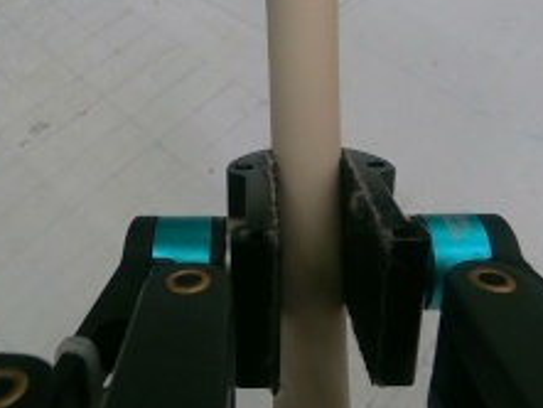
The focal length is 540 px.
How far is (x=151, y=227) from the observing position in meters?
0.085

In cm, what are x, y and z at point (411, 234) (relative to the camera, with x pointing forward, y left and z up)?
(7.8, -2.0, -0.4)

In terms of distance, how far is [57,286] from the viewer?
0.198 meters

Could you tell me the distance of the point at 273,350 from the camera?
0.080 m

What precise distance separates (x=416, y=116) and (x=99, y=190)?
0.461ft

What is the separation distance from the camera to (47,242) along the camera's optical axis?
8.16 inches

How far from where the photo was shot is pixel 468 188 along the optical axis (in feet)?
0.716

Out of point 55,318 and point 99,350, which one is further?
point 55,318

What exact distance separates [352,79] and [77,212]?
0.136 m

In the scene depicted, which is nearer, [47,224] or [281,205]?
[281,205]

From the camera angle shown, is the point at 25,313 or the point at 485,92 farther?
the point at 485,92

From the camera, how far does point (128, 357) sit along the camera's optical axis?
0.057 meters

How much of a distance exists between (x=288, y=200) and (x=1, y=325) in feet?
0.473

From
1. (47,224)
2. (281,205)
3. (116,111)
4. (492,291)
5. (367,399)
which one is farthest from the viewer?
(116,111)

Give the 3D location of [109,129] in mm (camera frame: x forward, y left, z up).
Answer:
(236, 73, 34)

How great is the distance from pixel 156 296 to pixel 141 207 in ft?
0.504

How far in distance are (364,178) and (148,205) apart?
14.1 centimetres

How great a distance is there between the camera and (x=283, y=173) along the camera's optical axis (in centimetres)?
9.7

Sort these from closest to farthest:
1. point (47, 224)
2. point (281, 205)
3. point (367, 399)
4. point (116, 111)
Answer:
point (281, 205), point (367, 399), point (47, 224), point (116, 111)

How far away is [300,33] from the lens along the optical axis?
0.086m

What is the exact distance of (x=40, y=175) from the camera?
8.80 inches

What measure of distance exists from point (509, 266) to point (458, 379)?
0.017 metres

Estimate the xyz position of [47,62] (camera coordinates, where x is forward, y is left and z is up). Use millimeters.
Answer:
(257, 111, 70)
